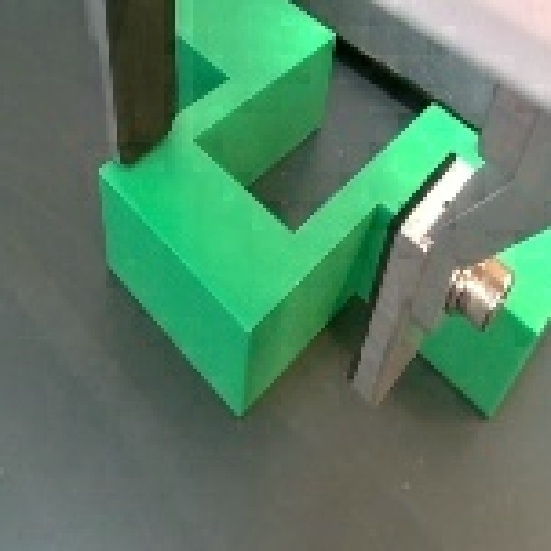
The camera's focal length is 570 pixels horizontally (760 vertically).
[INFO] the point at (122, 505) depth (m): 0.142
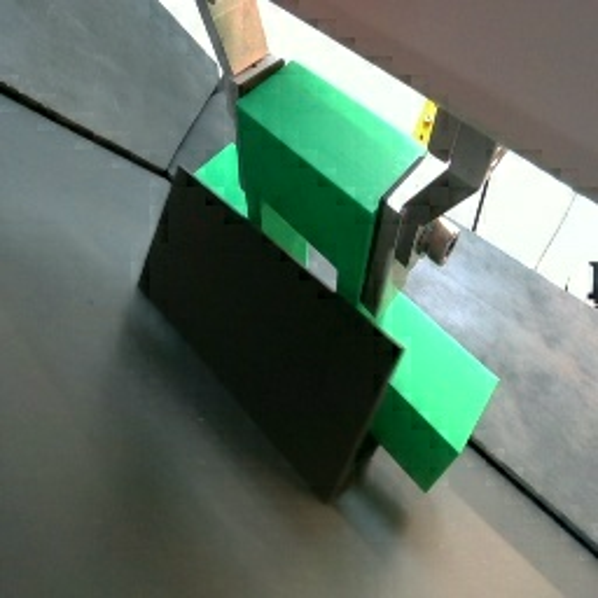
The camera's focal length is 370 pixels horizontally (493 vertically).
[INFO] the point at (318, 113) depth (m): 0.175
